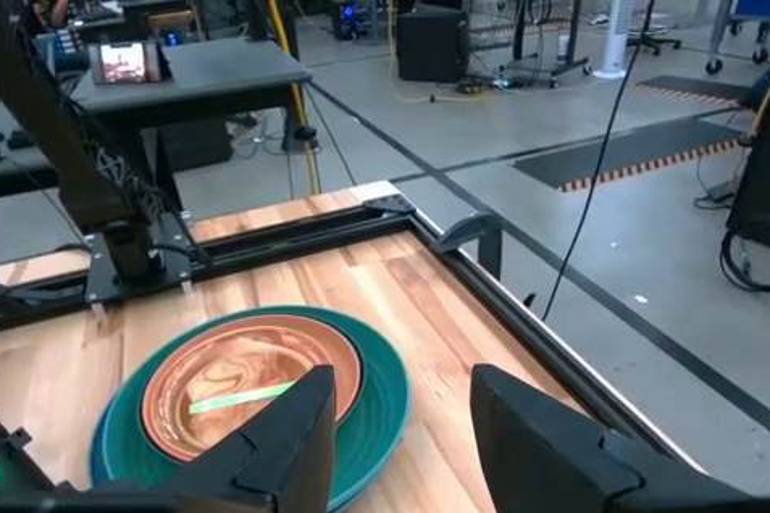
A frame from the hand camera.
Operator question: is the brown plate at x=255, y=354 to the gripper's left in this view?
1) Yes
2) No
1
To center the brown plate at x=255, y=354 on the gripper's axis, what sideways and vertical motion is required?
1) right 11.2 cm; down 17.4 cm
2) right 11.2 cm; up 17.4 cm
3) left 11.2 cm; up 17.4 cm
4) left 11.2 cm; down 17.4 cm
4
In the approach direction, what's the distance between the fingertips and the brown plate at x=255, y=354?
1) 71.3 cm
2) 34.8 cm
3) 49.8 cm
2
